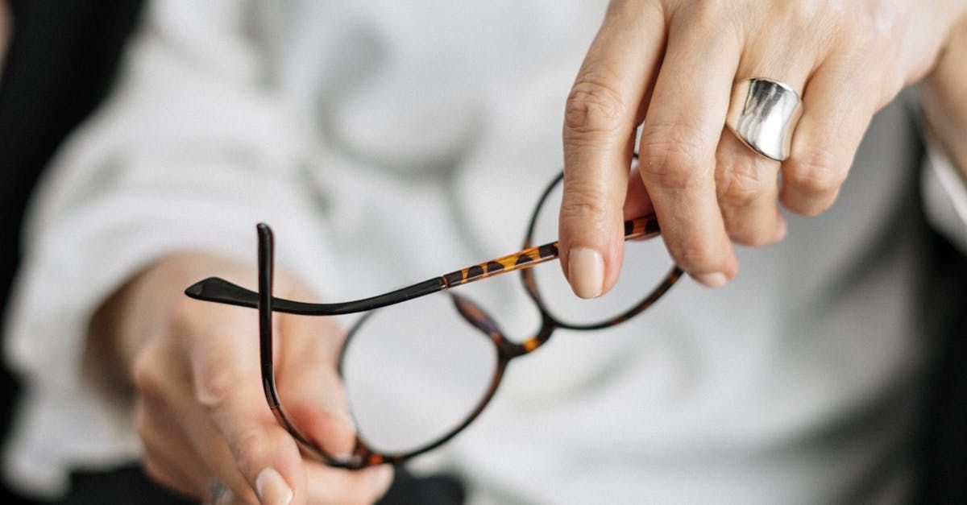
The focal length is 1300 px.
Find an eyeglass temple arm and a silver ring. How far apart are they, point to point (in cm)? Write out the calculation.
Eyeglass temple arm: at (401, 294), depth ≈ 32.0 cm
Silver ring: at (764, 115), depth ≈ 32.8 cm
Offset across the image ≈ 10.2 cm
Depth offset = 32.8 - 32.0 = 0.8 cm
Total distance = sqrt(offset across the image^2 + depth offset^2) = sqrt(10.2^2 + 0.8^2) = 10.2 cm
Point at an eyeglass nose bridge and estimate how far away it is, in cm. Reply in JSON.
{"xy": [496, 331], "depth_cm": 38.8}
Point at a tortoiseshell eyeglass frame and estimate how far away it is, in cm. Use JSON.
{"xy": [412, 292], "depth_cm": 32.2}
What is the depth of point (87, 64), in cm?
56.4
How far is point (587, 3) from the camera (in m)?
0.48
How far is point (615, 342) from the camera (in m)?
0.49
